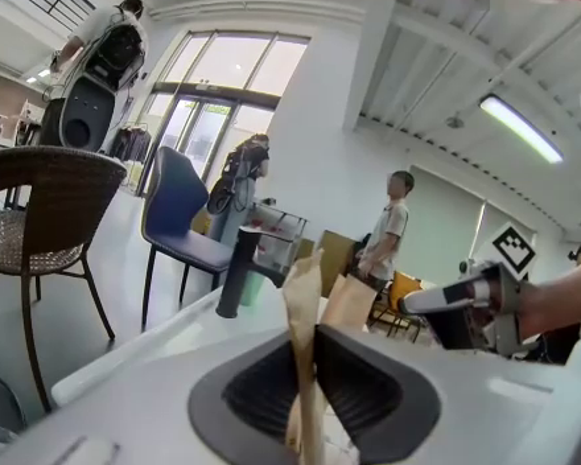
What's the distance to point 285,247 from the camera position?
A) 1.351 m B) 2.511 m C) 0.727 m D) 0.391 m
B
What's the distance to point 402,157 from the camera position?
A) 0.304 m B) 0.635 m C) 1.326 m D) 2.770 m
D
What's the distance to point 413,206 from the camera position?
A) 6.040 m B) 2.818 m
B
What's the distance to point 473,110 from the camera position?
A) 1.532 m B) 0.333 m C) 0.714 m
A
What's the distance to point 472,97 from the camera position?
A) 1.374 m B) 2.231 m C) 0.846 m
A
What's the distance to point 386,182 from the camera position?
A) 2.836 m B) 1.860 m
A
